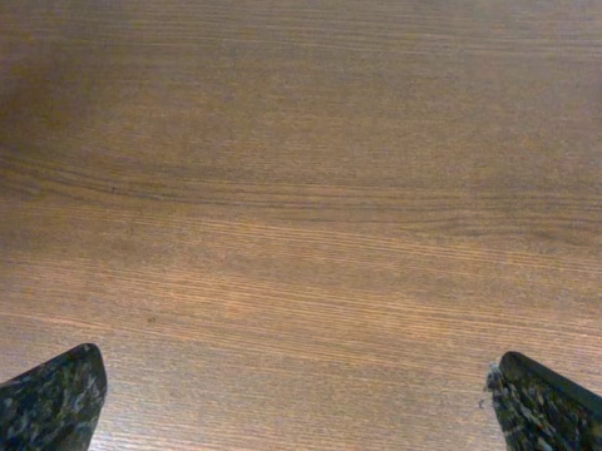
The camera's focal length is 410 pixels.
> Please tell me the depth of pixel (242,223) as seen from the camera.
Roughly 33.2cm
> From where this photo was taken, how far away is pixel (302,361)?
Roughly 28.9cm
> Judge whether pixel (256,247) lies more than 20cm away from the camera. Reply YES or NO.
YES
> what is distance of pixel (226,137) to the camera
Roughly 36.3cm
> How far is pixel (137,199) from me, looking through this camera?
Roughly 35.1cm
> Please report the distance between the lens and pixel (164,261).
Roughly 32.8cm
